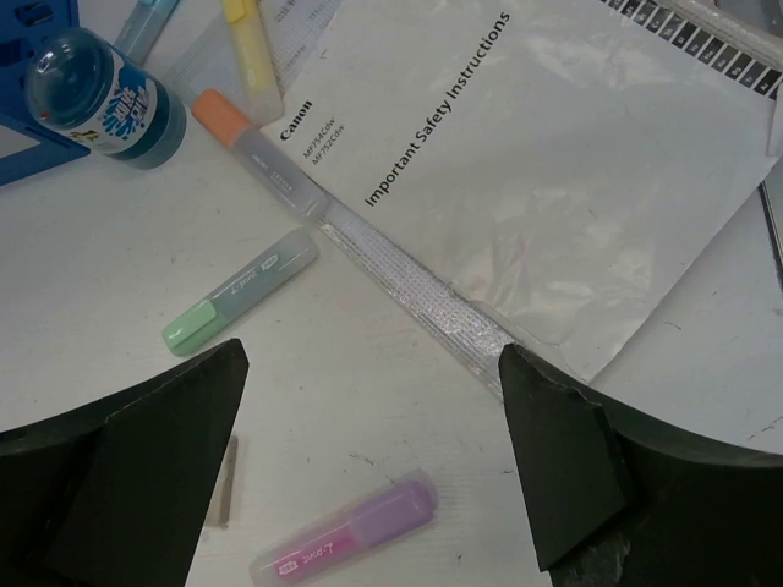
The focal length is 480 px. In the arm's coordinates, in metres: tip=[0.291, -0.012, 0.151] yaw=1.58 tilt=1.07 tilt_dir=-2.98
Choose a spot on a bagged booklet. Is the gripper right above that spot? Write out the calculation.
Bagged booklet: pixel (551, 159)
Where the gripper would land: (440, 365)
Error right in the image: about 0.065 m
Error up in the image: about 0.111 m
Image right, in the arm's axes = (cos(yaw), sin(yaw)) = (cos(1.58), sin(1.58)) = (-0.009, 1.000)
Image up, in the arm's axes = (-sin(yaw), cos(yaw)) = (-1.000, -0.009)
Move = error right * image right + error up * image up = 0.065 * (-0.009, 1.000) + 0.111 * (-1.000, -0.009) = (-0.112, 0.064) m
Target = tip + move = (0.291, -0.012) + (-0.112, 0.064) = (0.179, 0.052) m
Length of the move = sqrt((-0.112)^2 + 0.064^2) = 0.129 m
Lined up (within 0.02 m)? 0.129 >= 0.02, so no
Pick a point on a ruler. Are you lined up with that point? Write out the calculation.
Ruler: pixel (404, 275)
Where the gripper would land: (440, 365)
Error right in the image: about -0.021 m
Error up in the image: about 0.052 m
Image right, in the arm's axes = (cos(yaw), sin(yaw)) = (cos(1.58), sin(1.58)) = (-0.009, 1.000)
Image up, in the arm's axes = (-sin(yaw), cos(yaw)) = (-1.000, -0.009)
Move = error right * image right + error up * image up = -0.021 * (-0.009, 1.000) + 0.052 * (-1.000, -0.009) = (-0.052, -0.021) m
Target = tip + move = (0.291, -0.012) + (-0.052, -0.021) = (0.239, -0.033) m
Length of the move = sqrt((-0.052)^2 + (-0.021)^2) = 0.056 m
Lined up (within 0.02 m)? 0.056 >= 0.02, so no
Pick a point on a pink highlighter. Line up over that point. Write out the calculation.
Pink highlighter: pixel (350, 528)
Where the gripper would land: (440, 365)
Error right in the image: about -0.050 m
Error up in the image: about -0.093 m
Image right, in the arm's axes = (cos(yaw), sin(yaw)) = (cos(1.58), sin(1.58)) = (-0.009, 1.000)
Image up, in the arm's axes = (-sin(yaw), cos(yaw)) = (-1.000, -0.009)
Move = error right * image right + error up * image up = -0.050 * (-0.009, 1.000) + (-0.093) * (-1.000, -0.009) = (0.093, -0.049) m
Target = tip + move = (0.291, -0.012) + (0.093, -0.049) = (0.384, -0.061) m
Length of the move = sqrt(0.093^2 + (-0.049)^2) = 0.105 m
Lined up to begin with (within 0.02 m)? 0.105 >= 0.02, so no
